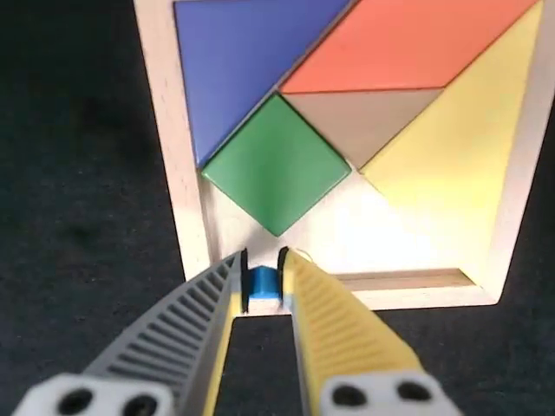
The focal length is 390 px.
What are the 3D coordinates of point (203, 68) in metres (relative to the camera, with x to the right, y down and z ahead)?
(-0.019, -0.040, 0.118)

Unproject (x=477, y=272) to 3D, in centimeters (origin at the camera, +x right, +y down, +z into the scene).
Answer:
(8.0, 2.7, 15.2)

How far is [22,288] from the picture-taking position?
6.03 inches

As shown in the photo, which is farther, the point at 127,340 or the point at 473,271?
the point at 473,271

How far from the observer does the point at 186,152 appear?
0.128m

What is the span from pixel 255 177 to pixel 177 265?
1.92 inches

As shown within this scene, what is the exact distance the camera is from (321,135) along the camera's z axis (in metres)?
0.127

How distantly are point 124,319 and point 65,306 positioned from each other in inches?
0.91

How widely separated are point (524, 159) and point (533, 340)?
89 millimetres

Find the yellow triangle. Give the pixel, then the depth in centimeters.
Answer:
(459, 164), 13.2 centimeters

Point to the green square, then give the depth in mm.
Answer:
[277, 169], 129 mm

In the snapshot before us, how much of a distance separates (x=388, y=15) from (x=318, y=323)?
0.283 ft

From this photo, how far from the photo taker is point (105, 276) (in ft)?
0.497

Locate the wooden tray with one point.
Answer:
(164,129)

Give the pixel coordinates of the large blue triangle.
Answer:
[238, 61]

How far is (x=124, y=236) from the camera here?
0.144 meters

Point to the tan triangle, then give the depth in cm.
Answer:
[364, 122], 12.5 cm

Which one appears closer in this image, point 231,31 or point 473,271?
point 231,31

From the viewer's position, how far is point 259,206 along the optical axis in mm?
135

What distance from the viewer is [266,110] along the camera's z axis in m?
0.121

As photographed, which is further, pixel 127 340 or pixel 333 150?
pixel 333 150

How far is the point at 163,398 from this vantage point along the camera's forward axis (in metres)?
0.069
